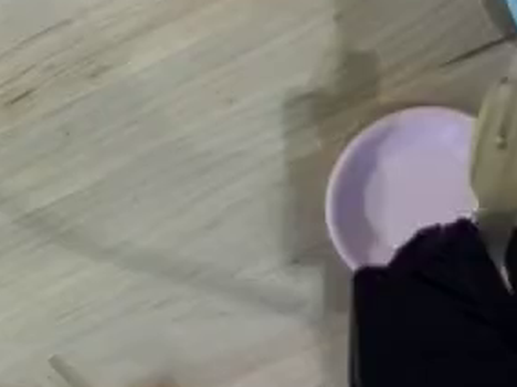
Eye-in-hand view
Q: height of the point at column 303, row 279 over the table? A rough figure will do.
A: It's 0 millimetres up.
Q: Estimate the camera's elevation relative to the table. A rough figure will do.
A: The camera is at 255 millimetres.
